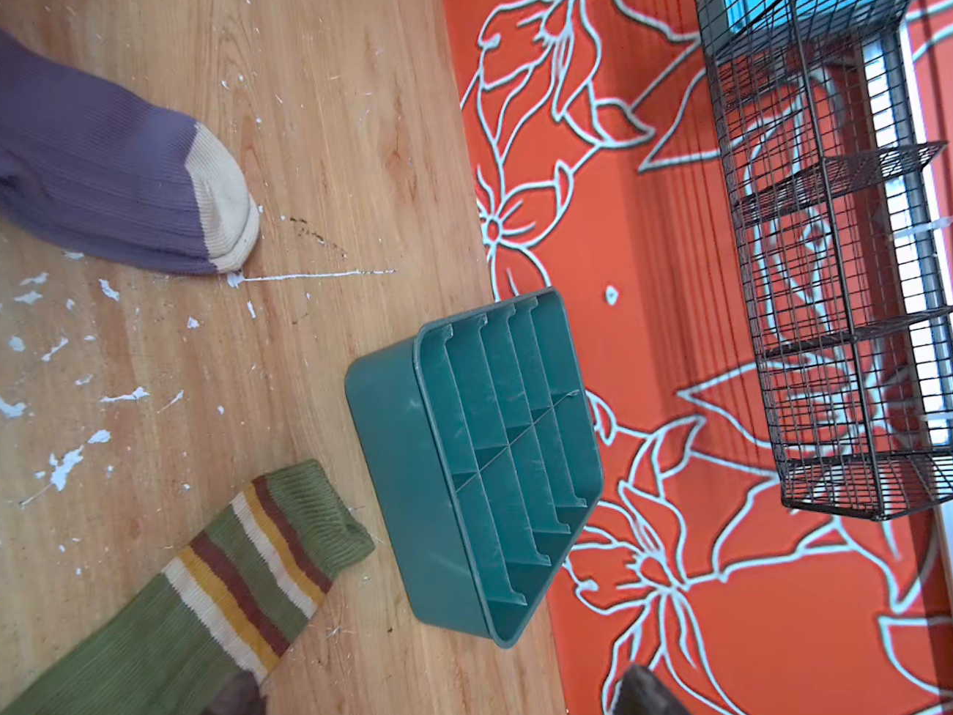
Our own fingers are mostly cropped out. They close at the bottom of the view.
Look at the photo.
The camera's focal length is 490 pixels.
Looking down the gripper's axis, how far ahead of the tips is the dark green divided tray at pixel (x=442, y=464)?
22.8 centimetres
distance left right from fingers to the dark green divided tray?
right by 0.3 centimetres
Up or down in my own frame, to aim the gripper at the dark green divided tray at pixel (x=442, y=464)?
down
